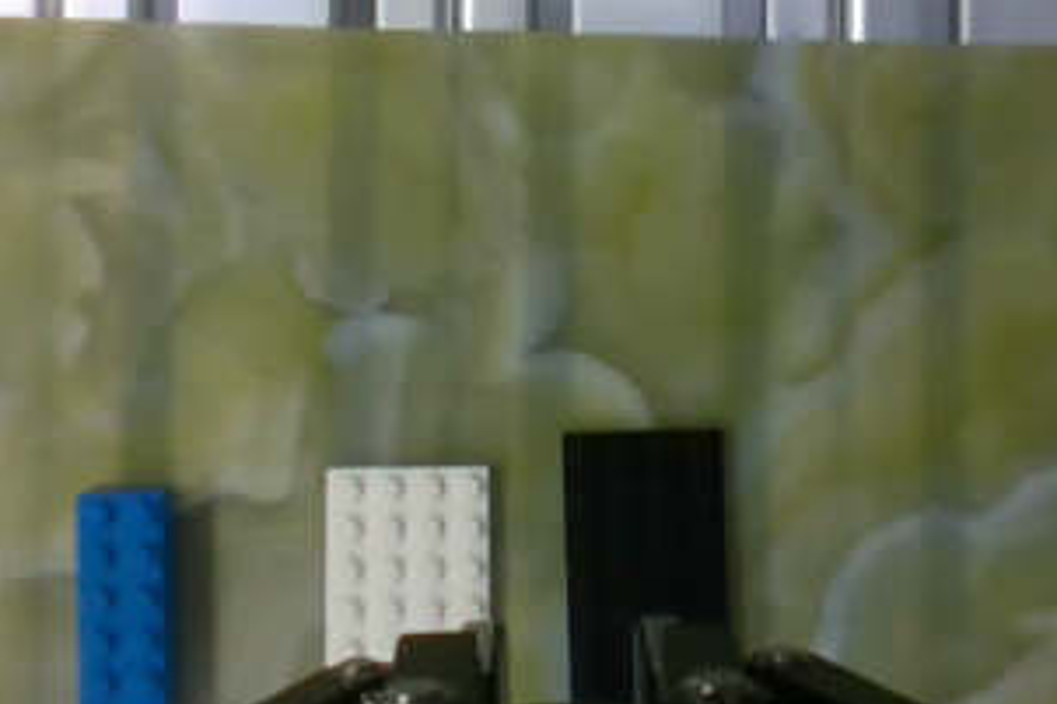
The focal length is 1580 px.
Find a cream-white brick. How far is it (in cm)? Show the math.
Pixel: (411, 562)
Edges: (327, 565), (491, 565)
Span in pixels = 491 - 327 = 164 px
True span ≈ 3.2 cm
Distance from the camera = focal length · true span / span in pixels = 1580 · 3.2 / 164 = 30.8 cm
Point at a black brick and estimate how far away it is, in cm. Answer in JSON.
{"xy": [642, 541], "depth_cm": 31.5}
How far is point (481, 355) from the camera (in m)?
0.32
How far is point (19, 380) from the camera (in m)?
0.31
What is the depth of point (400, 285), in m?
0.32
